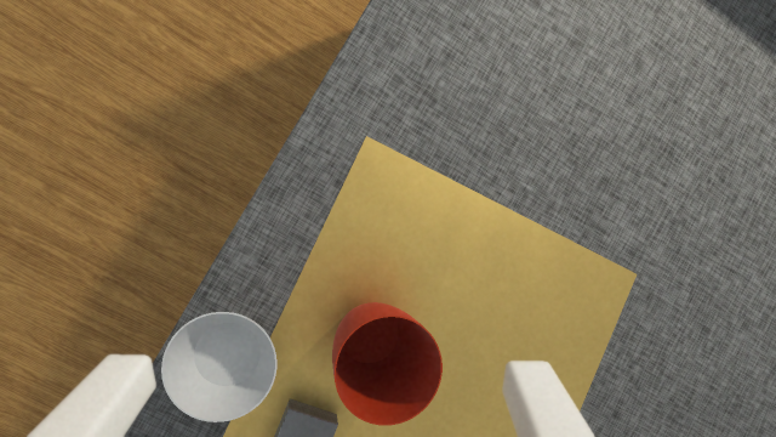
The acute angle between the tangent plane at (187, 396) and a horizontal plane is 67°.
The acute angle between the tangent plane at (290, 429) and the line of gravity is 89°.
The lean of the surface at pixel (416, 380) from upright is 3°.
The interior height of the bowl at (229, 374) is 37 mm.
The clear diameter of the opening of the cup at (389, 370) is 83 mm.
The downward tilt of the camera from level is 80°.
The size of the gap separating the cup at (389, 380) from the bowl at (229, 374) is 50 mm.
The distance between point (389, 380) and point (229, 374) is 153 mm.
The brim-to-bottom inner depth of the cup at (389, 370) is 112 mm.
